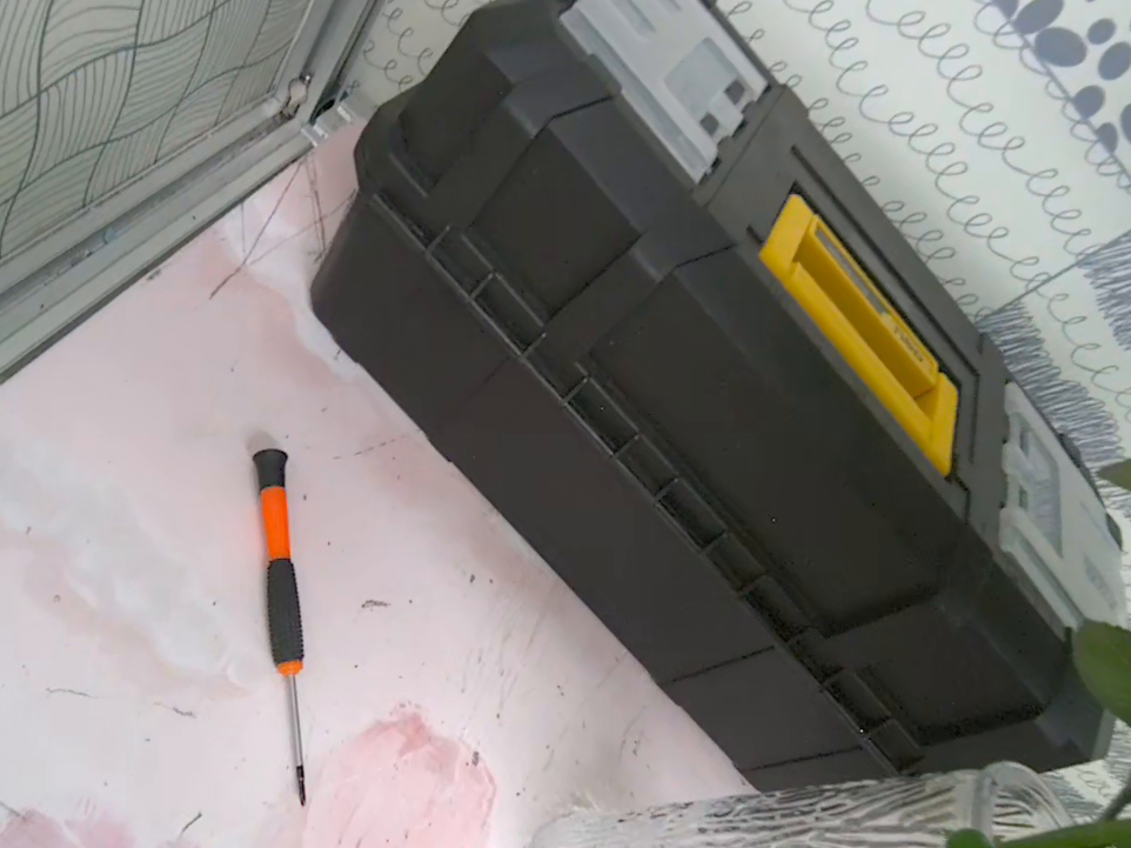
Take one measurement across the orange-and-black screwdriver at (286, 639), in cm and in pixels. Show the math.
Actual size ≈ 14.4 cm
Opposite edges: (268, 448), (302, 804)
Size in pixels = √((302 - 268)² + (804 - 448)²) = 358 px
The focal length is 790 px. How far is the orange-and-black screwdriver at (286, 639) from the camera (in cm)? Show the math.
Depth = focal length · actual size / size in pixels = 790 · 14.4 / 358 = 31.8 cm
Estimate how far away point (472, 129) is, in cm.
30.8
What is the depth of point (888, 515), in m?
0.32
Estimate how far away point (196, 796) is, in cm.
30.1
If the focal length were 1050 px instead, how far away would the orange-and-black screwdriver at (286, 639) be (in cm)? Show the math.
Depth = focal length · actual size / size in pixels = 1050 · 14.4 / 358 = 42.2 cm
